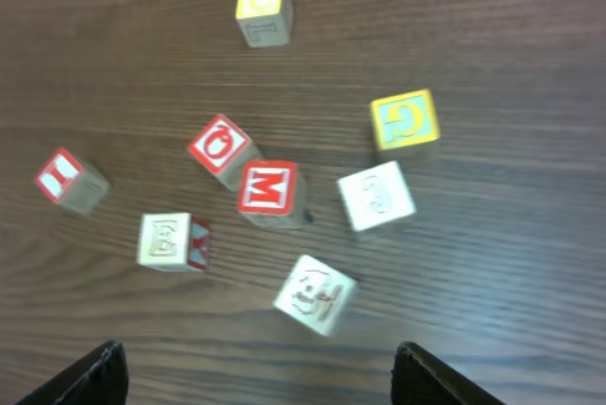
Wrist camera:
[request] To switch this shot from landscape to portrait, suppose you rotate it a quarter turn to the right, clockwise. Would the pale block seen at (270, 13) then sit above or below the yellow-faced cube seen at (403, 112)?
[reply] Above.
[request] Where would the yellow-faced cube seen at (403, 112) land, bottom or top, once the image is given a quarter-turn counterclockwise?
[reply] Top.
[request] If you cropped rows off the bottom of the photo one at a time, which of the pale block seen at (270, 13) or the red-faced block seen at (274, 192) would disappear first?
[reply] The red-faced block.
